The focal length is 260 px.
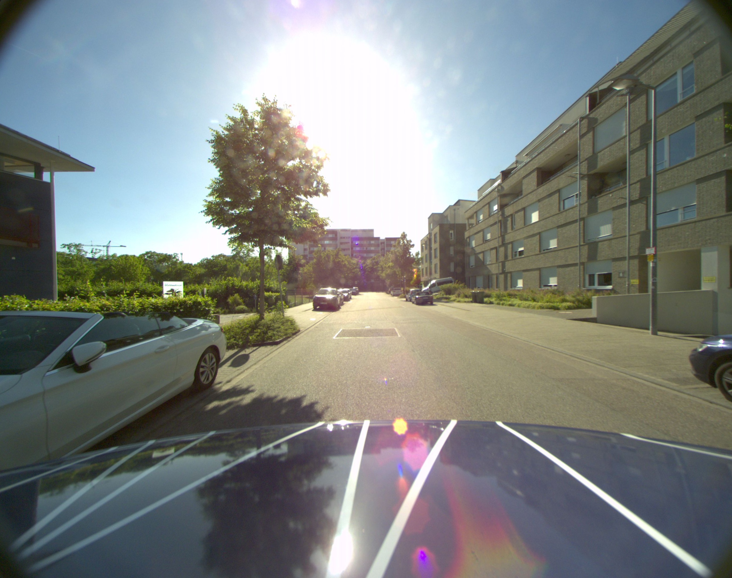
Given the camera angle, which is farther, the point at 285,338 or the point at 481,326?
the point at 481,326

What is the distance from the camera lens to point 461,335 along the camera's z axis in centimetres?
921

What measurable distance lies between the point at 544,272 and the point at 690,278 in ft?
27.4

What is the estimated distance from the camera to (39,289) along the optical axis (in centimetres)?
1047

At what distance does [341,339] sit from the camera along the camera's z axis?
865 centimetres

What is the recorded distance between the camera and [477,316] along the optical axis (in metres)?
14.6

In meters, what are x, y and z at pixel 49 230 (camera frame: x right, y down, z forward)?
(-13.25, -2.57, 10.73)

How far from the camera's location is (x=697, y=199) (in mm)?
11579

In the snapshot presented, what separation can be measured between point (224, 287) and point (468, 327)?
1731cm

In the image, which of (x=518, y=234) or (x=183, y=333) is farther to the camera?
(x=518, y=234)

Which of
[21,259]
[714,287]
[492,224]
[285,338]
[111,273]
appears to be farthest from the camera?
[111,273]

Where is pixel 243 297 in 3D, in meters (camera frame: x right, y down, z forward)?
(-9.40, 0.44, 19.50)

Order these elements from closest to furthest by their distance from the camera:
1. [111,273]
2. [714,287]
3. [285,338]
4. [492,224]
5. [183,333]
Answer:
[183,333], [285,338], [714,287], [492,224], [111,273]

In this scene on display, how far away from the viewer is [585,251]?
17.6 m

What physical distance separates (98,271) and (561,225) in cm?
9807

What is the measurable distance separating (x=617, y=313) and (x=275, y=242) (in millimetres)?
14279

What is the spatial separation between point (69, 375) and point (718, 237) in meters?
19.6

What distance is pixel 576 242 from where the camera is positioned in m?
18.3

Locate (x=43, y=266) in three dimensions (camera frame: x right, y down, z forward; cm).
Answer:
(-1332, -104, 1056)

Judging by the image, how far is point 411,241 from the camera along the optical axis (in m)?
40.5

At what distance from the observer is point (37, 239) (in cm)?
1043

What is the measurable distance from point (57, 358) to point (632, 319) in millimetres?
16812
